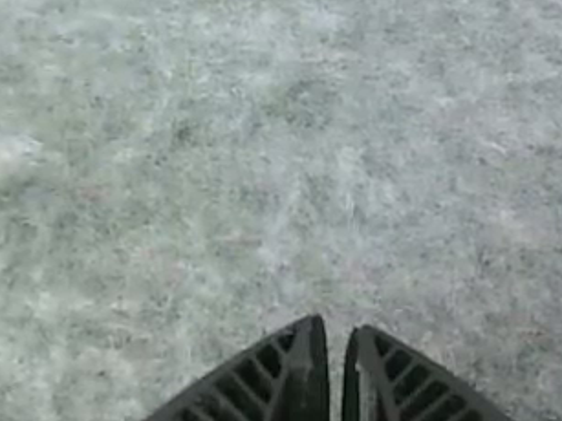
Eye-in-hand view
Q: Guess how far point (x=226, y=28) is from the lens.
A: 20.7 centimeters
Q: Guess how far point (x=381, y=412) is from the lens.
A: 11.0 centimeters
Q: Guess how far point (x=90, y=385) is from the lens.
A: 17.2 centimeters
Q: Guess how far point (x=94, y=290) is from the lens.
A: 18.0 centimeters
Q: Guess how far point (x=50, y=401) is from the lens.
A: 17.1 centimeters
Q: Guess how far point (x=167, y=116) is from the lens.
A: 19.7 centimeters
